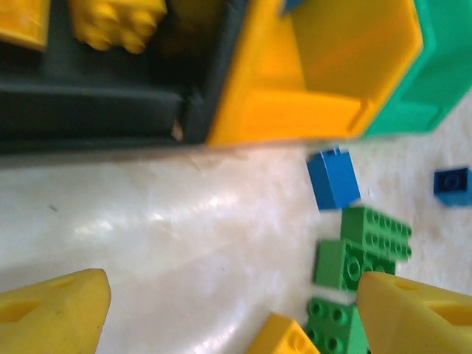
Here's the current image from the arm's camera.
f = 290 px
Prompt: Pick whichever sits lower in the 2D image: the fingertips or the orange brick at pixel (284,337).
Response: In the 2D image, the orange brick at pixel (284,337) appears lower than the fingertips.

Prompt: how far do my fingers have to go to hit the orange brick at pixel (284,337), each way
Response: The orange brick at pixel (284,337) is 2.7cm to the right, 7.1cm down and 3.2cm forward.

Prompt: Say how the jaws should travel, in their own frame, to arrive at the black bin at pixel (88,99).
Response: 4.7cm to the left, 5.4cm up and 2.6cm forward to reach the black bin at pixel (88,99).

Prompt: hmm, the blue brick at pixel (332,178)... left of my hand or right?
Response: It's right for the blue brick at pixel (332,178).

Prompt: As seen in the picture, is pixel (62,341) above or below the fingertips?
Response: Pixel (62,341) appears below the fingertips in the picture.

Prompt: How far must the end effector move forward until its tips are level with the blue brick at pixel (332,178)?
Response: Approx. 11.3cm.

